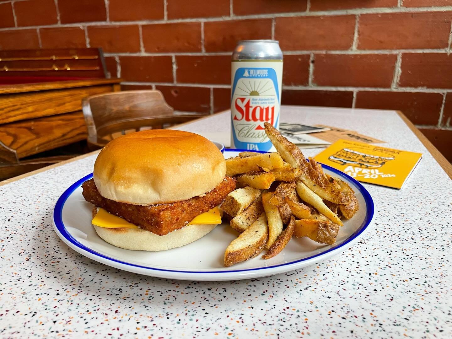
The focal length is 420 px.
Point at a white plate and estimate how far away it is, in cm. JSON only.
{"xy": [205, 246], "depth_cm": 35.0}
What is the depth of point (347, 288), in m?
0.31
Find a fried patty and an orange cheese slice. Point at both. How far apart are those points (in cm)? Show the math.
Fried patty: pixel (160, 212), depth ≈ 33.2 cm
Orange cheese slice: pixel (123, 223), depth ≈ 34.9 cm
Difference across the image ≈ 3.5 cm
Depth difference = 34.9 − 33.2 = 1.7 cm
Straight-line distance = √(difference across the image² + depth difference²) = √(3.5² + 1.7²) = 3.9 cm
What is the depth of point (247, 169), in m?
0.41
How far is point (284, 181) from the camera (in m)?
0.39
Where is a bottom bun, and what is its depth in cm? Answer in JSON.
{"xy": [151, 238], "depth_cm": 33.8}
